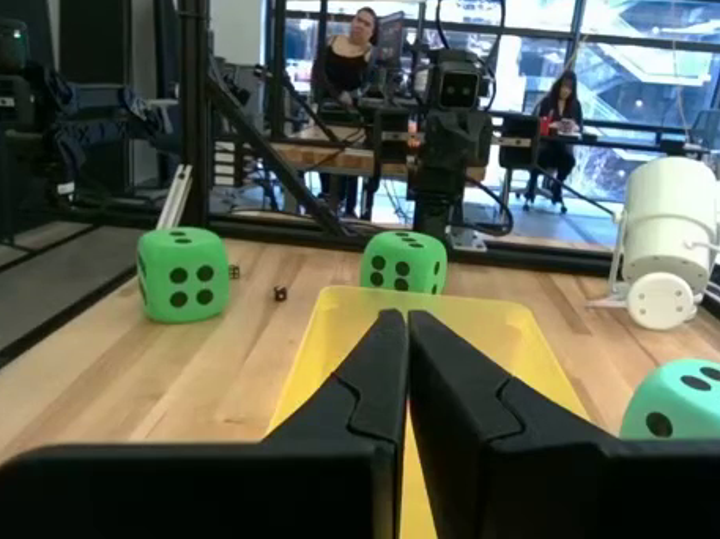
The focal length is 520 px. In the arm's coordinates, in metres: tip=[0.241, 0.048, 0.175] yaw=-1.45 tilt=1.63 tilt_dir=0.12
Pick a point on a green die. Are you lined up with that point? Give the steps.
Green die: pixel (183, 268)
Where the gripper would land if lowered vertically: below the picture
Gap right in the picture ≈ -0.181 m
Gap up in the picture ≈ 0.378 m
Picture right, in the arm's axes = (cos(yaw), sin(yaw)) = (cos(-1.45), sin(-1.45)) = (0.121, -0.993)
Picture up, in the arm's axes = (-sin(yaw), cos(yaw)) = (0.993, 0.121)
Move = gap right × picture right + gap up × picture up = -0.181 × (0.121, -0.993) + 0.378 × (0.993, 0.121) = (0.353, 0.225) m
Goal = tip + move = (0.241, 0.048) + (0.353, 0.225) = (0.594, 0.273) m
Length of the move = √(0.353² + 0.225²) = 0.419 m
Lined up (within 0.02 m)? 0.419 ≥ 0.02, so no
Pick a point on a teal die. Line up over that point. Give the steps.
Teal die: pixel (404, 265)
Where the gripper would land if lowered vertically: below the picture
Gap right in the picture ≈ 0.037 m
Gap up in the picture ≈ 0.401 m
Picture right, in the arm's axes = (cos(yaw), sin(yaw)) = (cos(-1.45), sin(-1.45)) = (0.121, -0.993)
Picture up, in the arm's axes = (-sin(yaw), cos(yaw)) = (0.993, 0.121)
Move = gap right × picture right + gap up × picture up = 0.037 × (0.121, -0.993) + 0.401 × (0.993, 0.121) = (0.403, 0.012) m
Goal = tip + move = (0.241, 0.048) + (0.403, 0.012) = (0.644, 0.060) m
Length of the move = √(0.403² + 0.012²) = 0.403 m
Lined up to begin with (within 0.02 m)? 0.403 ≥ 0.02, so no
